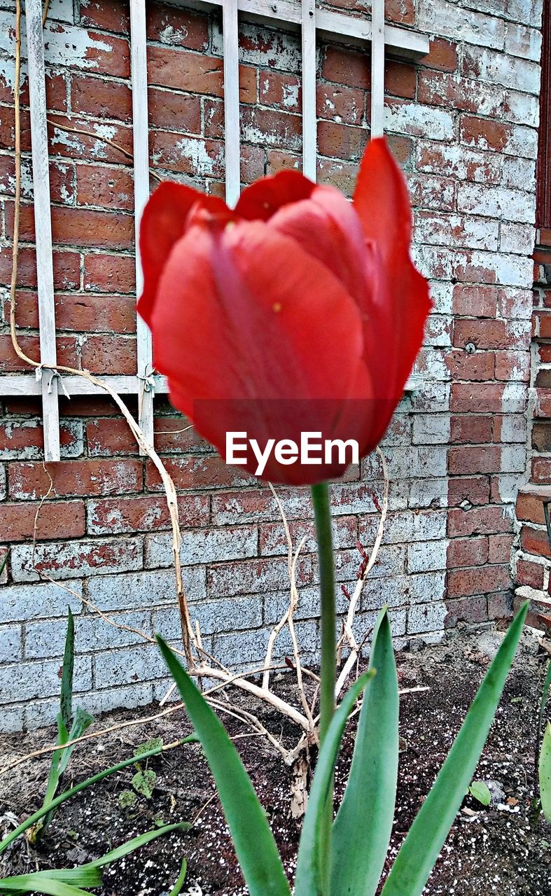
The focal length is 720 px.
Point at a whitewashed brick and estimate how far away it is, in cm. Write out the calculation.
Position in the image: (75, 558)
Endpoints: (12, 563), (143, 552)
Apparent span = √((143 − 12)² + (563 − 552)²) = 131 px
True span ≈ 19.7 cm
Depth = focal length × true span / apparent span = 720 × 19.7 / 131 = 108.3 cm
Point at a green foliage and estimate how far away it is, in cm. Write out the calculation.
Position in the image: (63, 731)
Endpoints: (34, 842), (70, 610)
Apparent span = √((70 − 34)² + (842 − 610)²) = 235 px
True span ≈ 20.6 cm
Depth = focal length × true span / apparent span = 720 × 20.6 / 235 = 63.1 cm
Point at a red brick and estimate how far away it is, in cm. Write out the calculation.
Position in the image: (74, 477)
Endpoints: (8, 479), (141, 476)
Apparent span = √((141 − 8)² + (479 − 476)²) = 133 px
True span ≈ 19.8 cm
Depth = focal length × true span / apparent span = 720 × 19.8 / 133 = 107.2 cm
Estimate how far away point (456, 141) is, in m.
1.29
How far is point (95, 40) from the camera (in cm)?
101.4
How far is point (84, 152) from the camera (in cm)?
102.8
